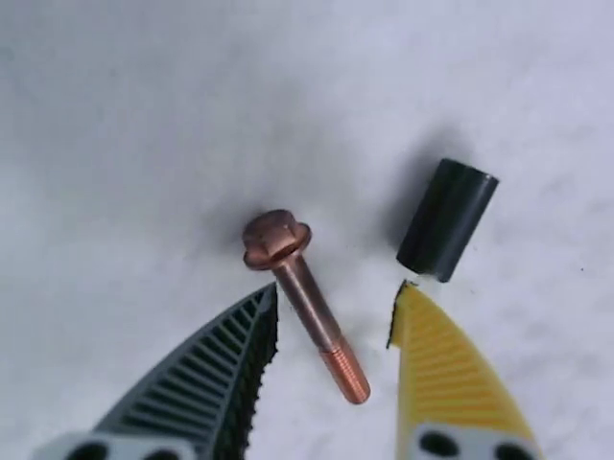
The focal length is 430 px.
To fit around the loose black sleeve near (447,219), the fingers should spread 0.7 in.
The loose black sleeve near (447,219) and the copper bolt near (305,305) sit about 2.0 in from each other.
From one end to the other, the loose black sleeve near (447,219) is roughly 1.4 in.
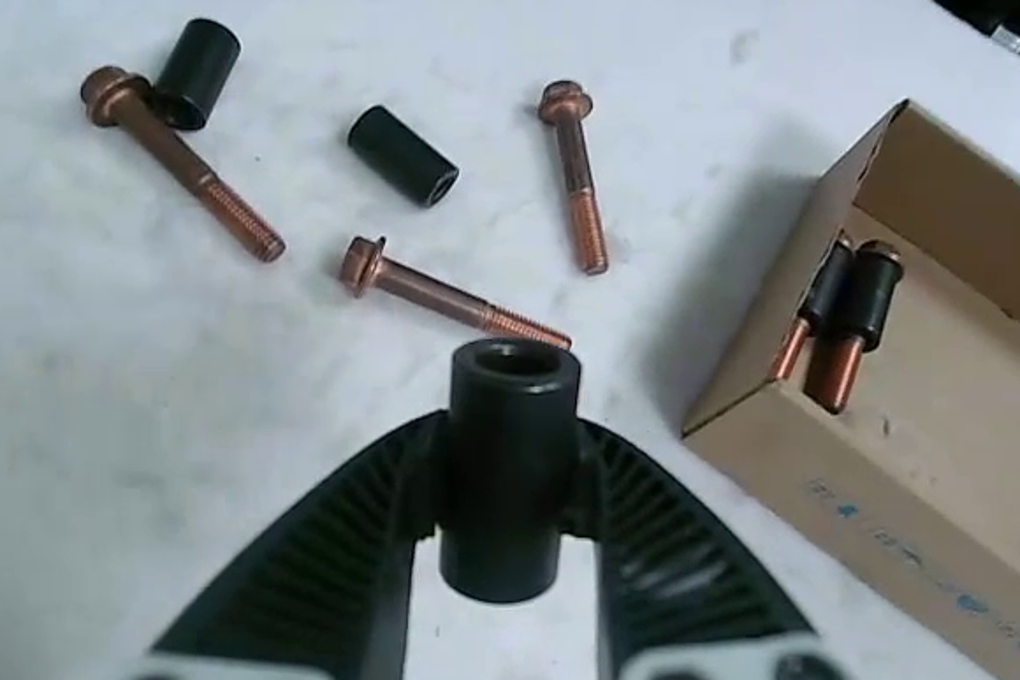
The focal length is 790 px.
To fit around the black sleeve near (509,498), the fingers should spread 0.8 in.
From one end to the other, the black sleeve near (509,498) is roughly 1.7 in.
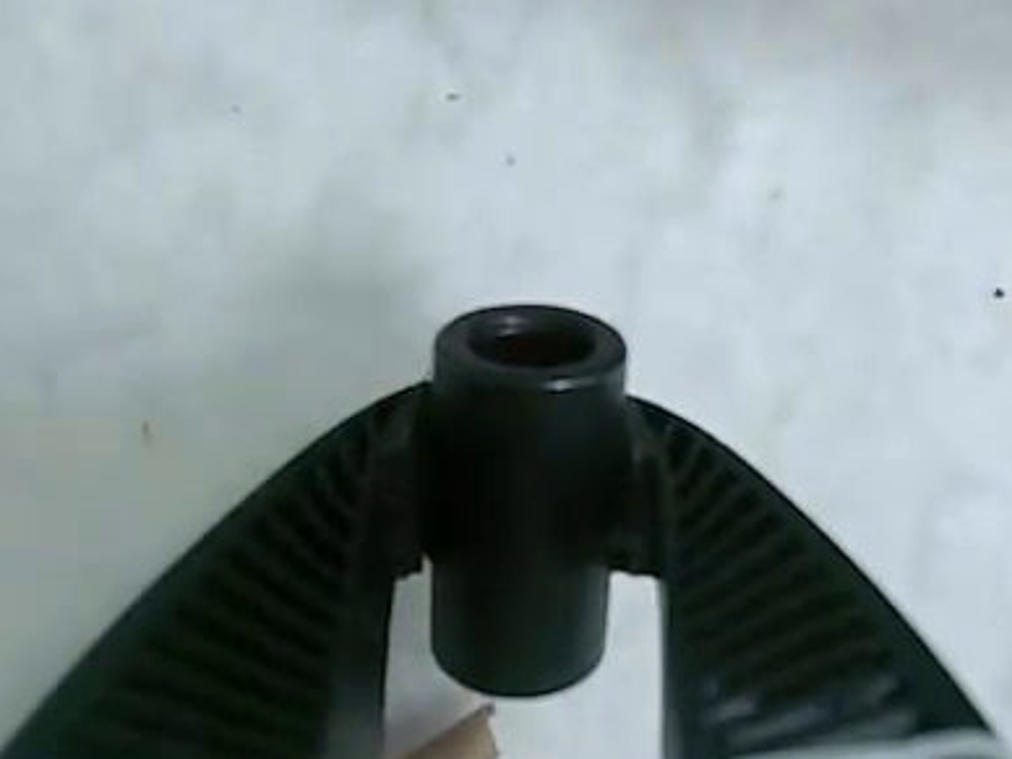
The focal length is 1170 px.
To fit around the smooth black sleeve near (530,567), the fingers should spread 1.0 in.
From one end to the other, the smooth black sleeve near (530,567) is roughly 1.6 in.
